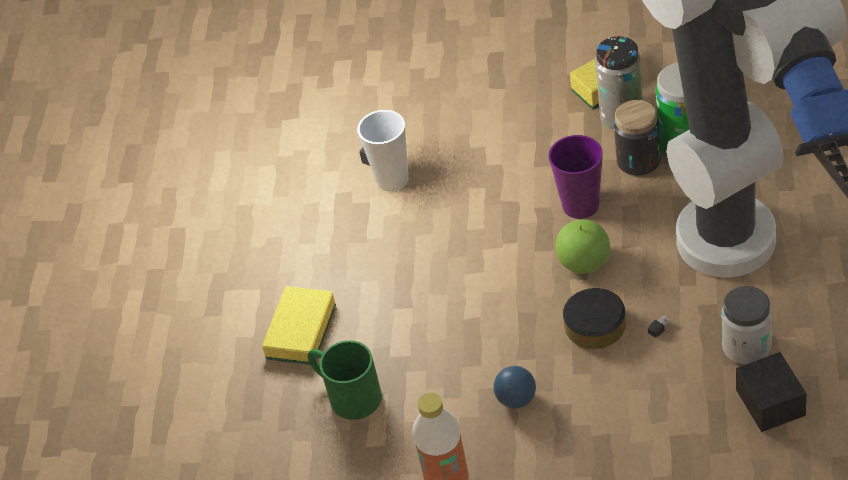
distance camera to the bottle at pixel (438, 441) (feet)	7.2
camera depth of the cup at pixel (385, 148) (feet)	8.5
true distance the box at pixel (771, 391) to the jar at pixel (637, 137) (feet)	1.5
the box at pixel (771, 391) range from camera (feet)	7.5
